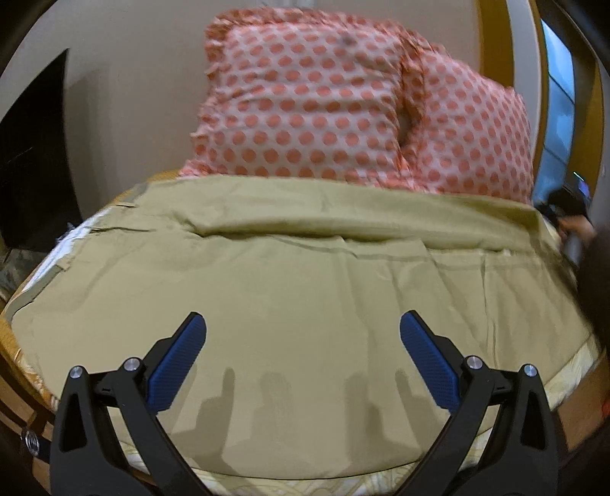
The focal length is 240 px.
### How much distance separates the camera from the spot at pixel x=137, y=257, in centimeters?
20.6 centimeters

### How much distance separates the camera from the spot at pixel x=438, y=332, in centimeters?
15.7 centimeters

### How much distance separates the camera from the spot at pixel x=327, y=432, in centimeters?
10.2 centimeters

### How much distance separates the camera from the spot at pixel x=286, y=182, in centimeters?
38.3 centimeters

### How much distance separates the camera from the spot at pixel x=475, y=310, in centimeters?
17.7 centimeters

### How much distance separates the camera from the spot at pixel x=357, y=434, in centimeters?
10.1 centimeters

